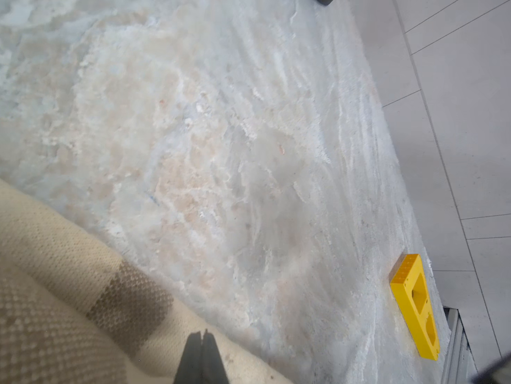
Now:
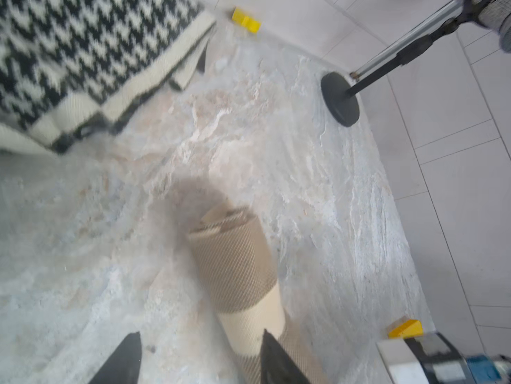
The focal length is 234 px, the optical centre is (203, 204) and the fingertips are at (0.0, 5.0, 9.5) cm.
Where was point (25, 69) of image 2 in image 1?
out of view
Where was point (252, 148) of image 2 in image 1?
[177, 43]
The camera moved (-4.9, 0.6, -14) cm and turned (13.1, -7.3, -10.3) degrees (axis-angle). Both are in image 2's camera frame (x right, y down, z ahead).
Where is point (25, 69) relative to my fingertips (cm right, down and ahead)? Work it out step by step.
In image 1: out of view, so can't triangulate
Depth ~ 15.3 cm
Right of the camera ~ -11.6 cm
Down from the camera ~ -8.3 cm
Offset = (right, down, depth) - fingertips = (-11.6, -8.3, 15.3) - (0.0, 5.0, 9.5) = (-11.6, -13.3, 5.8) cm
Is that point where the fingertips would close? no
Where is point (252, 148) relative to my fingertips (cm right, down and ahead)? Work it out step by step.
In image 1: (177, 43)
Lens distortion: small
With the camera's turn undone = (177, 43) rotated by (-13.1, 7.3, 10.3) degrees = (230, 113)
Shift in y = 113 - 148 = -35 px
Pixels from centre = 113 - 204 = -91 px
Depth = (focal length * move down - pixels from centre * move ahead) / shift = (234 * 0.6 - (-91) * (-14)) / (-35) = (140.4 - 1274) / (-35) = -1133.6 / (-35) = 32.4 cm
Right of the camera ~ 6.8 cm
Down from the camera ~ -7.2 cm
Offset = (right, down, depth) - fingertips = (6.8, -7.2, 32.4) - (0.0, 5.0, 9.5) = (6.8, -12.2, 22.9) cm
Is that point where the fingertips would close? no
